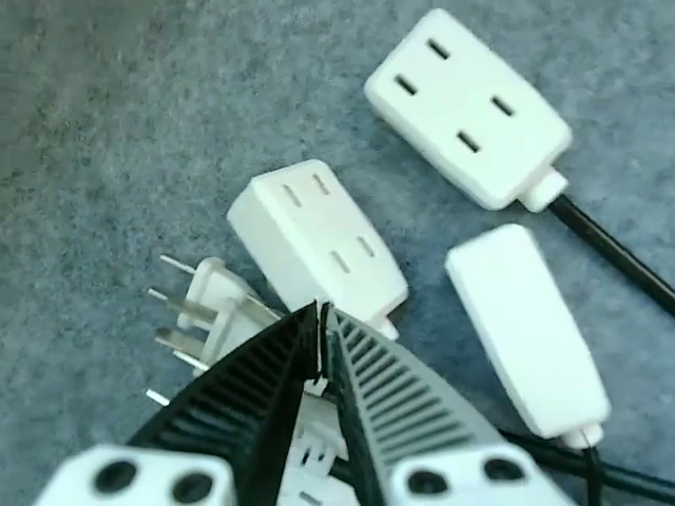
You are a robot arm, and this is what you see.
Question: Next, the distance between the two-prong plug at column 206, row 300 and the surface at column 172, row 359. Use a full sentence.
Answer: The 3D distance between the two-prong plug at column 206, row 300 and the surface at column 172, row 359 comes to 2.8 cm.

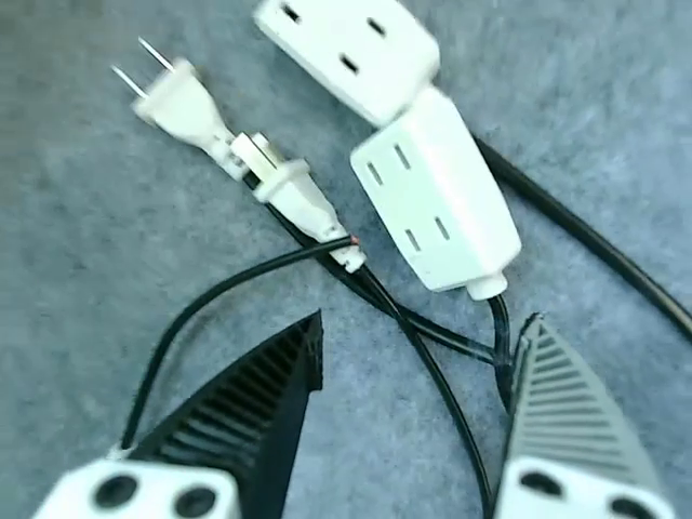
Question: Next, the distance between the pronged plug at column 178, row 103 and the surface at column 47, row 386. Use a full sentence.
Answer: The 3D distance between the pronged plug at column 178, row 103 and the surface at column 47, row 386 comes to 13.1 cm.

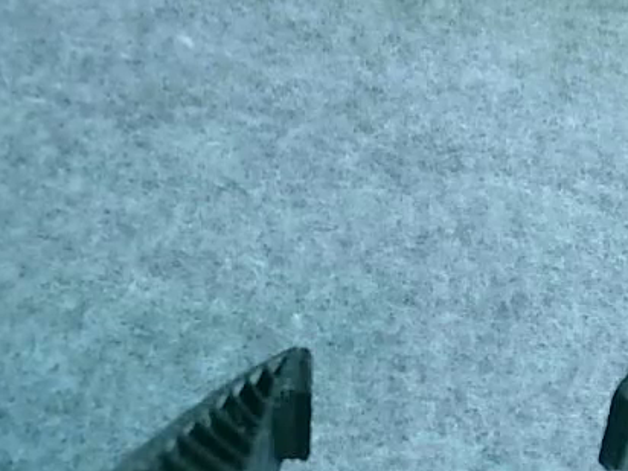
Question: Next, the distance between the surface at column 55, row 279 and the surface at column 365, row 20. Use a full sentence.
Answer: The 3D distance between the surface at column 55, row 279 and the surface at column 365, row 20 comes to 11.4 cm.

